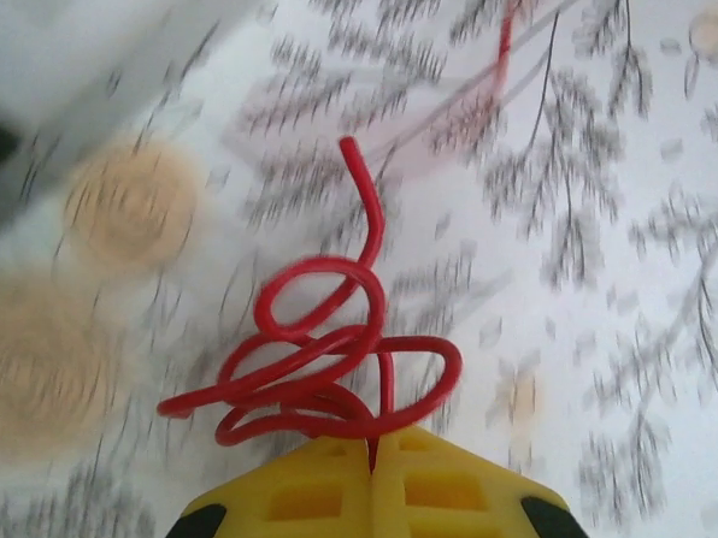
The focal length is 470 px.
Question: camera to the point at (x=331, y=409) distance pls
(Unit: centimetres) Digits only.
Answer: 9.9

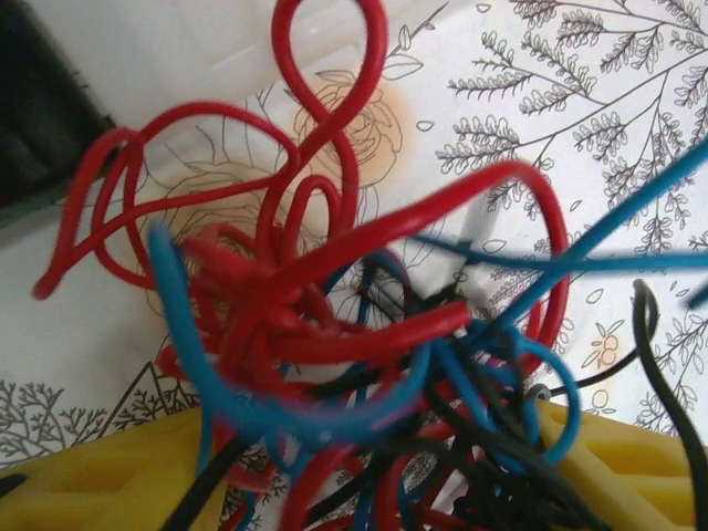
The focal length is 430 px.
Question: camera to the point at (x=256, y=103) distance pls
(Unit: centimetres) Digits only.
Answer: 10.0

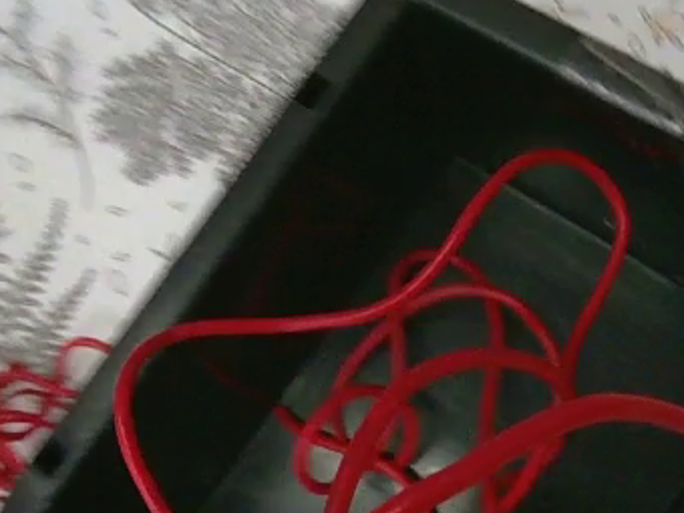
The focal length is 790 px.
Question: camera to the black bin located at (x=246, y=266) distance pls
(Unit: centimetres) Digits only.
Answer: 16.0

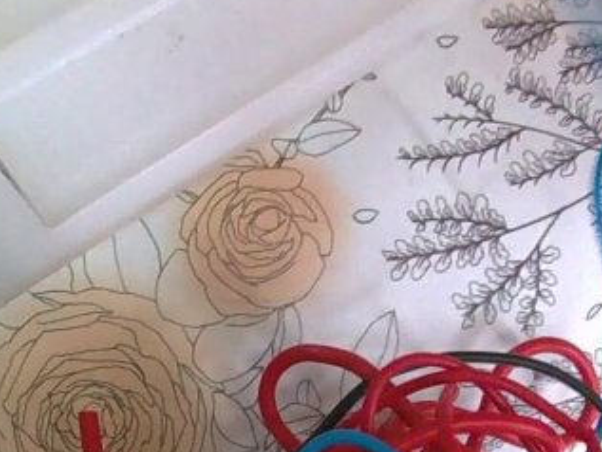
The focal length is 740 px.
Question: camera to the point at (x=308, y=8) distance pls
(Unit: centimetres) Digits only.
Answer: 9.6

